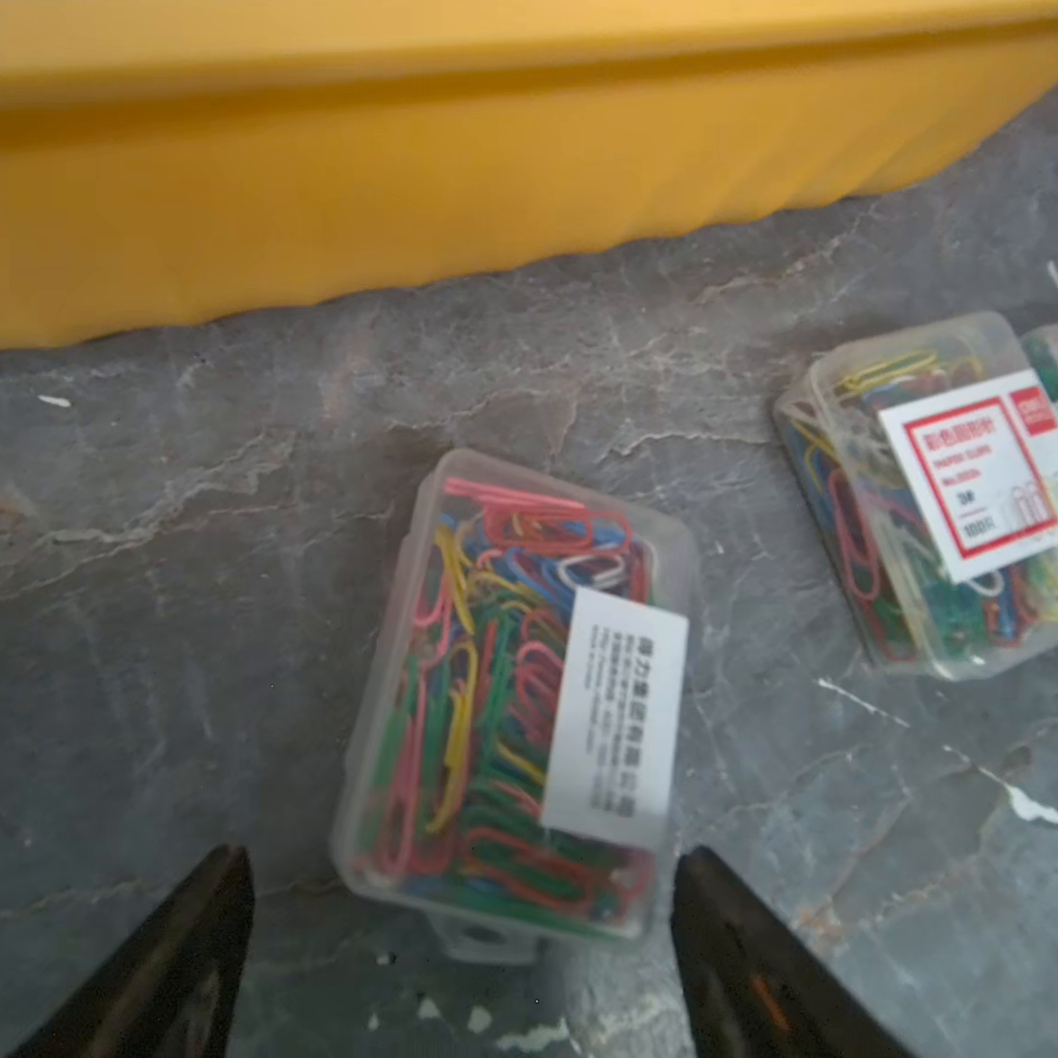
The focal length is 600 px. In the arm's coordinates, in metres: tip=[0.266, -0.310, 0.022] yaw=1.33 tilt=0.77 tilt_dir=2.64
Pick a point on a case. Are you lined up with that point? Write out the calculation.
Case: at (503, 697)
Going straight down, the gripper lands at: (464, 865)
Offset right in the picture ≈ 0.004 m
Offset up in the picture ≈ 0.024 m
Picture right, in the arm's axes = (cos(yaw), sin(yaw)) = (cos(1.33), sin(1.33)) = (0.238, 0.971)
Picture up, in the arm's axes = (-sin(yaw), cos(yaw)) = (-0.971, 0.238)
Move = offset right × picture right + offset up × picture up = 0.004 × (0.238, 0.971) + 0.024 × (-0.971, 0.238) = (-0.022, 0.010) m
Goal = tip + move = (0.266, -0.310) + (-0.022, 0.010) = (0.244, -0.300) m
Length of the move = √((-0.022)² + 0.010²) = 0.024 m
Lined up (within 0.02 m)? 0.024 ≥ 0.02, so no
